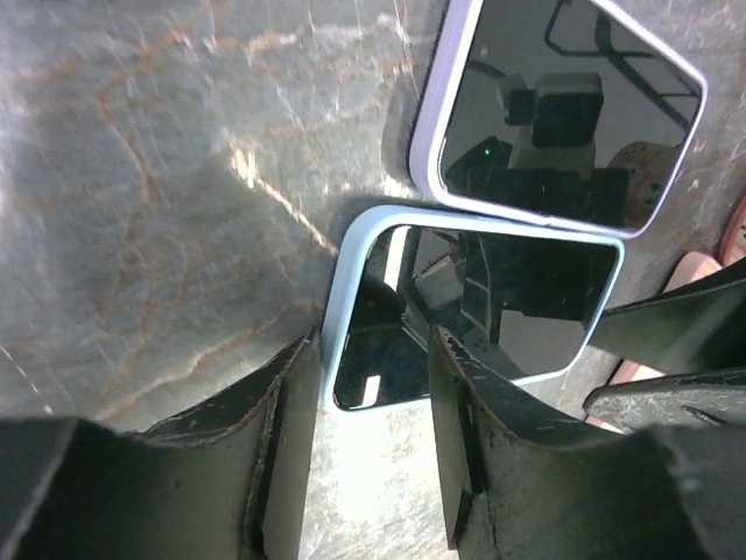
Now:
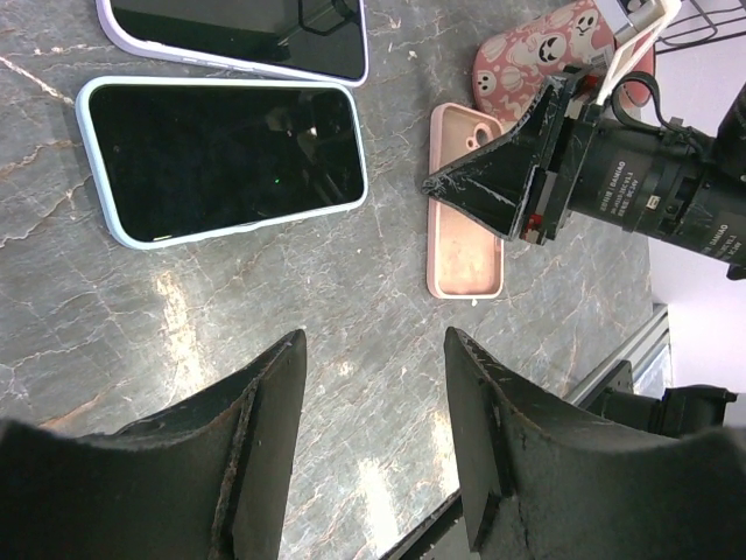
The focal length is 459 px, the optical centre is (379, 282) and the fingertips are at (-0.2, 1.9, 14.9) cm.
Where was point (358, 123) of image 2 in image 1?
[613, 286]
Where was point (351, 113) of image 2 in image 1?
[612, 275]
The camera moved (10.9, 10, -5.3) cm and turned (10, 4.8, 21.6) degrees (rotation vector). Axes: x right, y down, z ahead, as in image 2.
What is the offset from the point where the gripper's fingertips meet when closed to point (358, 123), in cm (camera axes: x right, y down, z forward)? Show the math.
Match in image 1: (613, 286)
Lens distortion: small
Without the rotation = (613, 286) rotated by (-10, -4.8, -21.6) degrees = (568, 286)
Shift in x = 568 - 358 = 210 px
Pixels from centre = 568 - 379 = 189 px
Depth = (focal length × move right - pixels from centre × move ahead) / shift = (459 × 10.9 - 189 × (-5.3)) / 210 = (5003.1 - (-1001.7)) / 210 = 6004.8 / 210 = 28.6 cm
Right of the camera = (x - centre x) × depth / focal length = (358 - 379) × 28.6 / 459 = -1.3 cm
Down from the camera = (y - centre y) × depth / focal length = (123 - 282) × 28.6 / 459 = -9.9 cm
From the fingertips = (right, down, depth) - fingertips = (-1.3, -9.9, 28.6) - (-0.2, 1.9, 14.9) = (-1.1, -11.8, 13.7) cm
Between the fingers? no
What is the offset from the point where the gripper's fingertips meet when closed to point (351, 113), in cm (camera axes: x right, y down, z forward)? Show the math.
Match in image 1: (612, 275)
Lens distortion: small
Without the rotation = (612, 275) rotated by (-10, -4.8, -21.6) degrees = (562, 277)
Shift in x = 562 - 351 = 211 px
Pixels from centre = 562 - 379 = 183 px
Depth = (focal length × move right - pixels from centre × move ahead) / shift = (459 × 10.9 - 183 × (-5.3)) / 211 = (5003.1 - (-969.9)) / 211 = 5973 / 211 = 28.3 cm
Right of the camera = (x - centre x) × depth / focal length = (351 - 379) × 28.3 / 459 = -1.7 cm
Down from the camera = (y - centre y) × depth / focal length = (113 - 282) × 28.3 / 459 = -10.4 cm
From the fingertips = (right, down, depth) - fingertips = (-1.7, -10.4, 28.3) - (-0.2, 1.9, 14.9) = (-1.5, -12.3, 13.4) cm
Between the fingers? no
